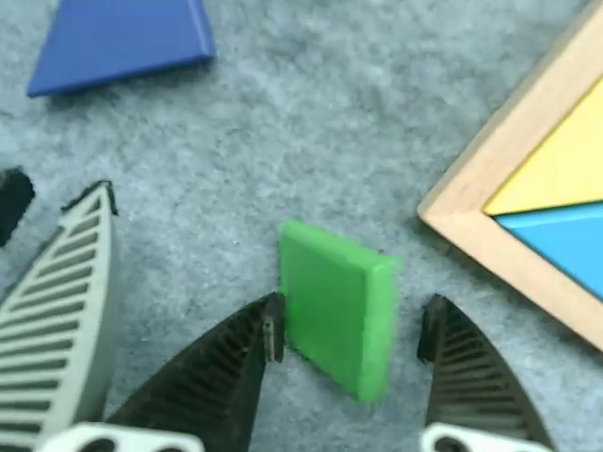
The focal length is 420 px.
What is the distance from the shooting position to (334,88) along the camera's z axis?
103mm

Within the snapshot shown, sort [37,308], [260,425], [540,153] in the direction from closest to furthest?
[37,308], [540,153], [260,425]

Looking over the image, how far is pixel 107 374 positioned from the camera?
3.02 inches

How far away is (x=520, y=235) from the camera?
10.3cm

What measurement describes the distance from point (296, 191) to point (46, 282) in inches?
2.34

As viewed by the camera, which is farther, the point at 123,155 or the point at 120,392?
the point at 120,392

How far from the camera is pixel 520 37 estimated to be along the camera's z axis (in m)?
0.097

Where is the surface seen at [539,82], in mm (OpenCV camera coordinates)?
(49, -31, 92)

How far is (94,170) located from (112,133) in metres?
0.012

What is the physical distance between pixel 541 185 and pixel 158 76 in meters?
0.095

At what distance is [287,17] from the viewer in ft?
0.321

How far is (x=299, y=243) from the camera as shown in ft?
0.343

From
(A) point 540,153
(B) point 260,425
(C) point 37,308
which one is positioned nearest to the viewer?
(C) point 37,308

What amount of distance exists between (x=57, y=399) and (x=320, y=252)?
57 millimetres

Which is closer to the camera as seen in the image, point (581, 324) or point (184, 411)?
point (184, 411)

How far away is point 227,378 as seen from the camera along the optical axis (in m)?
0.091

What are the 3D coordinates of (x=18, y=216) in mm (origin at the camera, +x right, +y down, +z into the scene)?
(-67, -2, 97)

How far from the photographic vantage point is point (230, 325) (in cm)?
10.6

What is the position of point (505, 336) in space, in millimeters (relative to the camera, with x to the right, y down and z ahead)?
(55, 31, 121)

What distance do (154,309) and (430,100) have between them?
0.314ft

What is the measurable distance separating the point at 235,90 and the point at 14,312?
2.61 inches

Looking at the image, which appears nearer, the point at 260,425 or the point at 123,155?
the point at 123,155

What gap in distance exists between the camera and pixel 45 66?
9.8 centimetres
